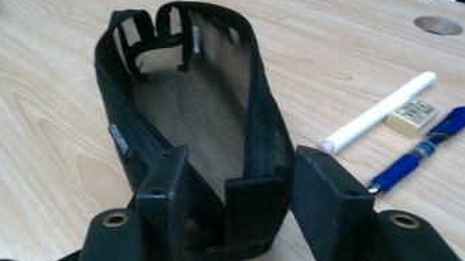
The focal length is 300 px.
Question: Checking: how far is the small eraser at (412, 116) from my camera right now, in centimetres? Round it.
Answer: 22 centimetres

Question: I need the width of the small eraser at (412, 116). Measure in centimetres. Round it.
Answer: 2 centimetres

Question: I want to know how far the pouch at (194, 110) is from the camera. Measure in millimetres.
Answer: 245 millimetres

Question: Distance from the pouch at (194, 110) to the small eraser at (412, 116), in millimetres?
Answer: 164 millimetres

